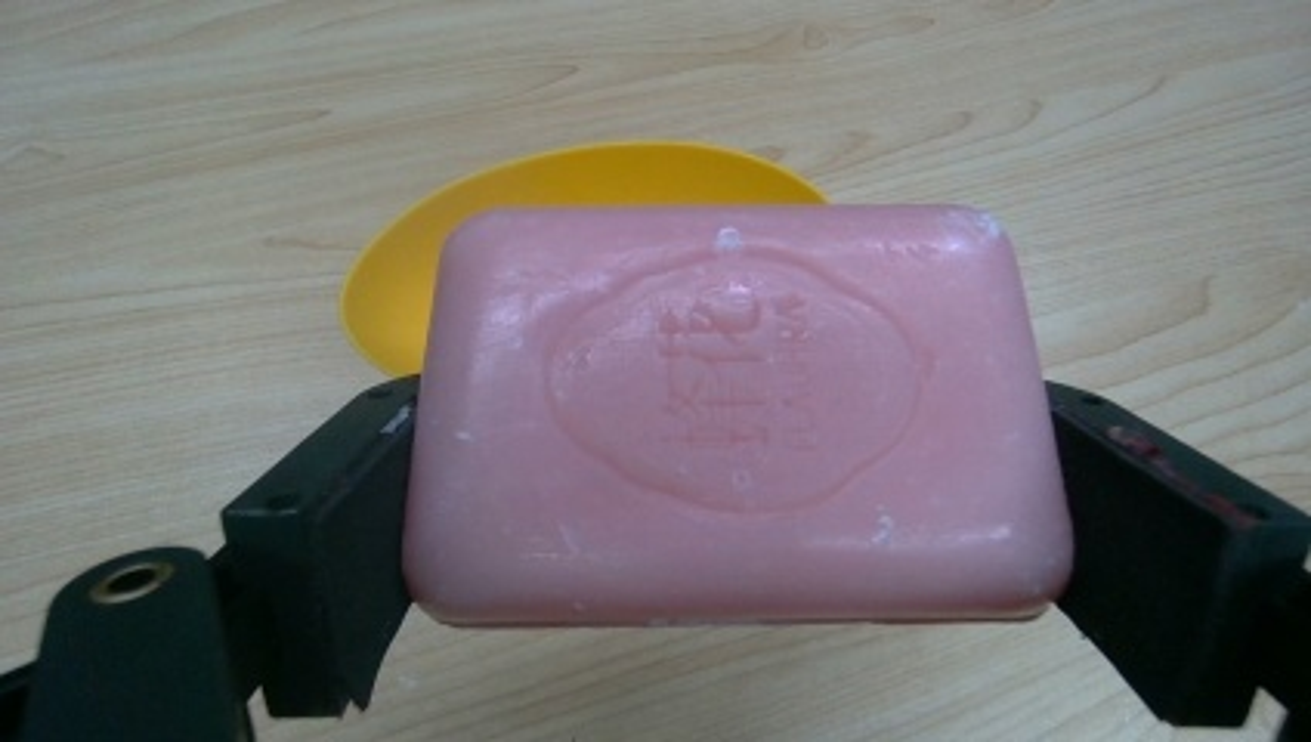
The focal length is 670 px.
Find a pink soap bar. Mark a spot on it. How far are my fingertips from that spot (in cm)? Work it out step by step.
Where the fingertips would meet: pixel (713, 416), depth ≈ 11.4 cm
Pink soap bar: pixel (734, 434), depth ≈ 7.6 cm
Ahead = object depth − fingertip depth = 7.6 − 11.4 = -3.8 cm
Right of the fingertips ≈ -0.1 cm
Down from the fingertips ≈ 0.0 cm
Straight-line distance = √(ahead² + right² + down²) = √((-3.8)² + (-0.1)² + 0.0²) = 3.8 cm
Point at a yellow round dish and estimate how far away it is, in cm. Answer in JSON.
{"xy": [635, 174], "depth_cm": 18.7}
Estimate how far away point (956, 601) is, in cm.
7.2
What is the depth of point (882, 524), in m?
0.07
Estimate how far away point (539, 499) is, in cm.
7.4
